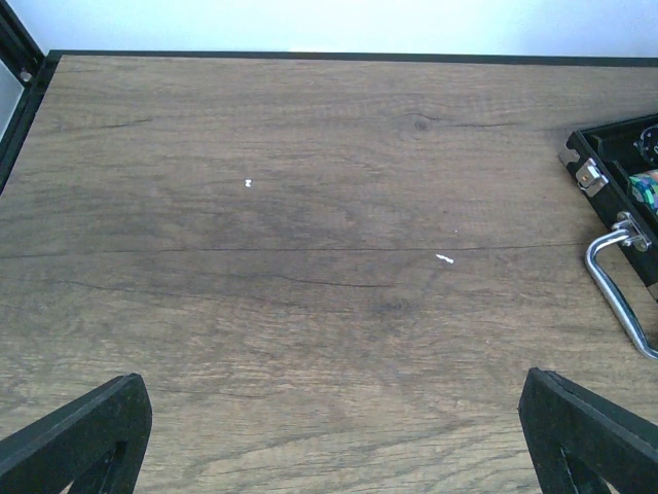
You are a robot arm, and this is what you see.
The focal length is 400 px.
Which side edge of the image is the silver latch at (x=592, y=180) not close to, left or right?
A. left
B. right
A
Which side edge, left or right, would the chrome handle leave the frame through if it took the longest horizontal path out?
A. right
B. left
B
